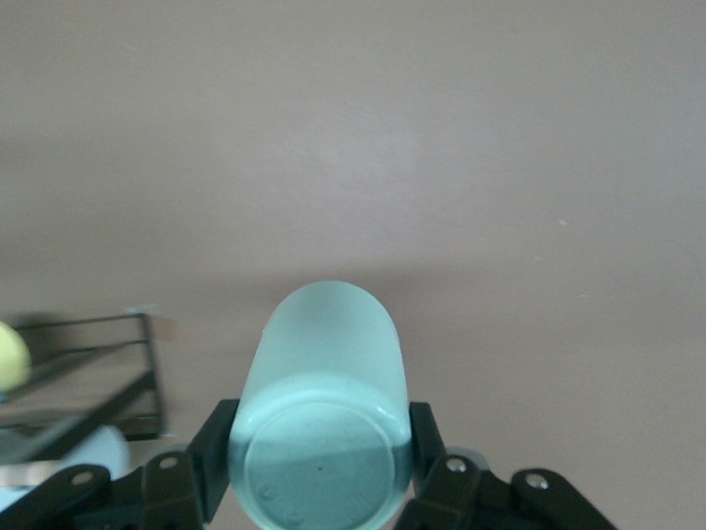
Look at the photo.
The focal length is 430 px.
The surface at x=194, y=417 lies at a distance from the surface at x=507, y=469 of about 33.8 cm.
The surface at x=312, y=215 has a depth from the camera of 42.1 cm.
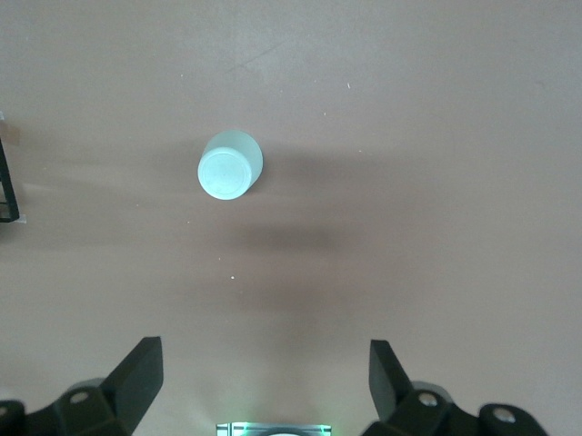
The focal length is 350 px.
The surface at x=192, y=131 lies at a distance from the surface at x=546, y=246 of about 51.4 cm.
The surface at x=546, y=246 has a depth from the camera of 49.8 cm.
